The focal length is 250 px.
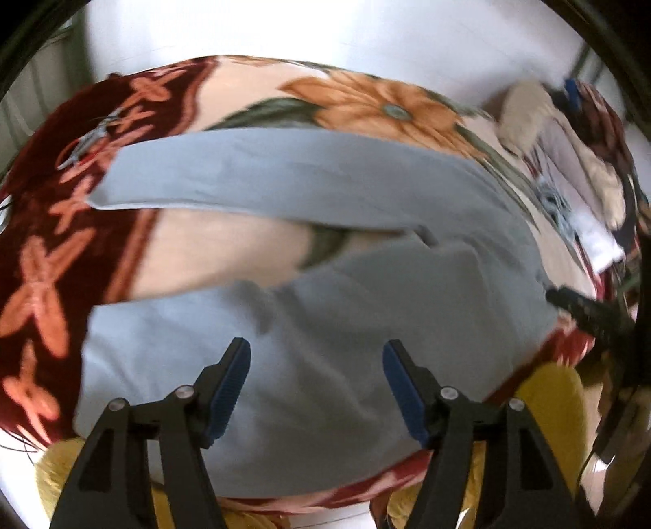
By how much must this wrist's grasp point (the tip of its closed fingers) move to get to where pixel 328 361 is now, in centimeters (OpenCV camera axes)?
(0.9, 2.6, 4.4)

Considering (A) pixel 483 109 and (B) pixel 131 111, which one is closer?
(B) pixel 131 111

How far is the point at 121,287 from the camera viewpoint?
6.55 inches

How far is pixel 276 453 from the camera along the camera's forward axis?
0.138 metres

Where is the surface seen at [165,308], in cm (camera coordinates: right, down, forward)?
(-11.6, 2.4, 16.7)

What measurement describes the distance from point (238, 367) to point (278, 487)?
0.109 m

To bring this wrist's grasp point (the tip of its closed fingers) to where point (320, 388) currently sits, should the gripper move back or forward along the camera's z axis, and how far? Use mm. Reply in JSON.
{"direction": "forward", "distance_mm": 34}

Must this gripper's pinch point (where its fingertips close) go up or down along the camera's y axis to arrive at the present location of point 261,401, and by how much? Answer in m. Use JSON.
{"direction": "down", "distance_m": 0.050}

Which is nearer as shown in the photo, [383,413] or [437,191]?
[383,413]

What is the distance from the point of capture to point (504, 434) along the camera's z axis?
52mm

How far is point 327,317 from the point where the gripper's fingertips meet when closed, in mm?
58

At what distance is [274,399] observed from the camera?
6.12 inches

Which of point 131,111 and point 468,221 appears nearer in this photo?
point 468,221

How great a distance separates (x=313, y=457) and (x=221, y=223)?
0.206 meters

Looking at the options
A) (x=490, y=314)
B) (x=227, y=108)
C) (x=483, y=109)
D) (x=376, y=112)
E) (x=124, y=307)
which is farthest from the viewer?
(x=483, y=109)

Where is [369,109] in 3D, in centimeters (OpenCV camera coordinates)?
(11.5, -35.8, 43.7)

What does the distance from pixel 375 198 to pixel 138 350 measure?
26.8cm

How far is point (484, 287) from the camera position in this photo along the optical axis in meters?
0.230

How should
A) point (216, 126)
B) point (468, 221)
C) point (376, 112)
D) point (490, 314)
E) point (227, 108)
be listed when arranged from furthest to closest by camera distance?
1. point (376, 112)
2. point (227, 108)
3. point (216, 126)
4. point (468, 221)
5. point (490, 314)

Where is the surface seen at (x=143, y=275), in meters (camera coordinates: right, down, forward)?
(-0.146, -0.002, 0.176)

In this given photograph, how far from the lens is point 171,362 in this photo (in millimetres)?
151

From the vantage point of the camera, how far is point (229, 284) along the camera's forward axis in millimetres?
186

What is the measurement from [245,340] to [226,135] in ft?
0.961

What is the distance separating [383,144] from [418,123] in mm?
251

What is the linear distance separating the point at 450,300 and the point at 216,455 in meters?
0.235

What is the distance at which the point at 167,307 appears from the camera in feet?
0.551

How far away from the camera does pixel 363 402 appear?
164 mm
